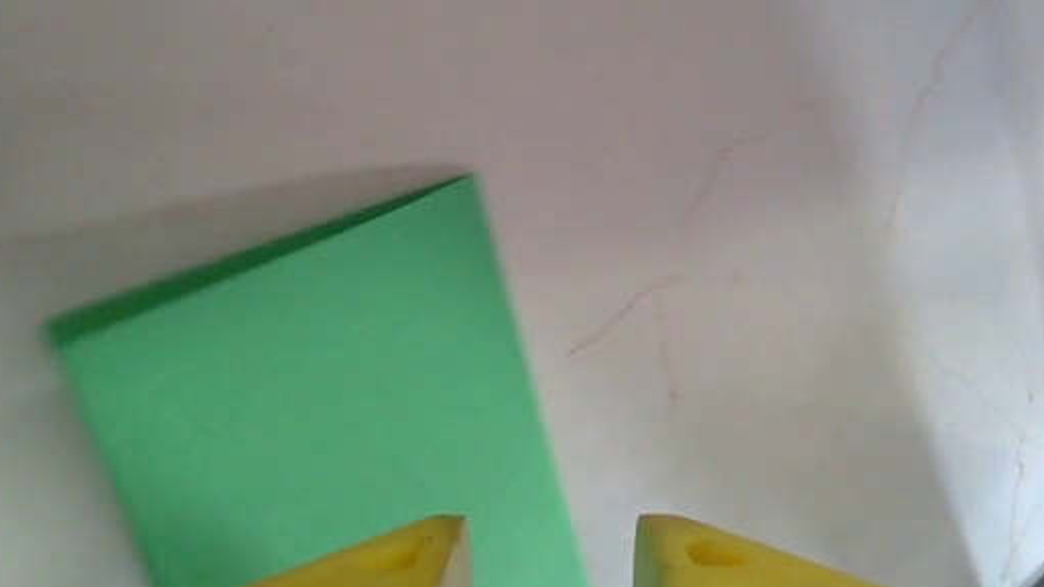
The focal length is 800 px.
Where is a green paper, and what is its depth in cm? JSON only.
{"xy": [309, 393], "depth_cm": 17.5}
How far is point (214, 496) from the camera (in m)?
0.16
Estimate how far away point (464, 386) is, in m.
0.20
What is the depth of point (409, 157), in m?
0.18
